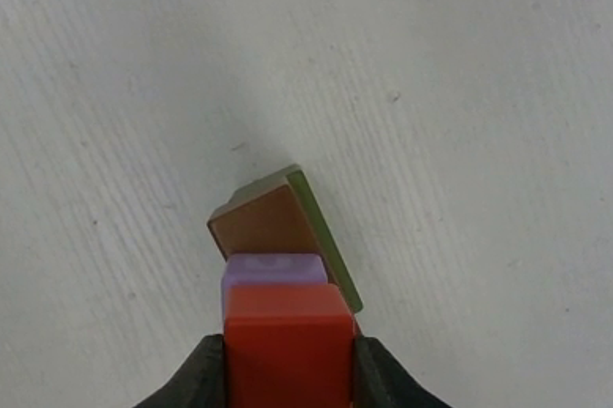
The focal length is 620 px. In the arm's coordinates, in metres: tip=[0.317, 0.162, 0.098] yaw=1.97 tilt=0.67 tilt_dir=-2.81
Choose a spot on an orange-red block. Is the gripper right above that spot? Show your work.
Orange-red block: at (289, 378)
Spot straight below the gripper: (295, 334)
Gap right in the image ≈ -0.002 m
Gap up in the image ≈ -0.007 m
Image right, in the arm's axes = (cos(yaw), sin(yaw)) = (cos(1.97), sin(1.97)) = (-0.389, 0.921)
Image up, in the arm's axes = (-sin(yaw), cos(yaw)) = (-0.921, -0.389)
Move = gap right × image right + gap up × image up = -0.002 × (-0.389, 0.921) + (-0.007) × (-0.921, -0.389) = (0.007, 0.001) m
New position = tip + move = (0.317, 0.162) + (0.007, 0.001) = (0.324, 0.163) m
Length of the move = √(0.007² + 0.001²) = 0.007 m
Lined up (within 0.02 m)? 0.007 < 0.02, so yes
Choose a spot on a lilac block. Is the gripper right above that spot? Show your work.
Lilac block: at (271, 273)
Spot straight below the gripper: (295, 334)
Gap right in the image ≈ -0.005 m
Gap up in the image ≈ 0.009 m
Image right, in the arm's axes = (cos(yaw), sin(yaw)) = (cos(1.97), sin(1.97)) = (-0.389, 0.921)
Image up, in the arm's axes = (-sin(yaw), cos(yaw)) = (-0.921, -0.389)
Move = gap right × image right + gap up × image up = -0.005 × (-0.389, 0.921) + 0.009 × (-0.921, -0.389) = (-0.006, -0.008) m
New position = tip + move = (0.317, 0.162) + (-0.006, -0.008) = (0.311, 0.154) m
Length of the move = √((-0.006)² + (-0.008)²) = 0.010 m
Lined up (within 0.02 m)? 0.010 < 0.02, so yes
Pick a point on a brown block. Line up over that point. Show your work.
Brown block: at (262, 218)
Spot straight below the gripper: (295, 334)
Gap right in the image ≈ -0.008 m
Gap up in the image ≈ 0.021 m
Image right, in the arm's axes = (cos(yaw), sin(yaw)) = (cos(1.97), sin(1.97)) = (-0.389, 0.921)
Image up, in the arm's axes = (-sin(yaw), cos(yaw)) = (-0.921, -0.389)
Move = gap right × image right + gap up × image up = -0.008 × (-0.389, 0.921) + 0.021 × (-0.921, -0.389) = (-0.016, -0.016) m
New position = tip + move = (0.317, 0.162) + (-0.016, -0.016) = (0.301, 0.146) m
Length of the move = √((-0.016)² + (-0.016)²) = 0.023 m
Already lined up (within 0.02 m)? 0.023 ≥ 0.02, so no
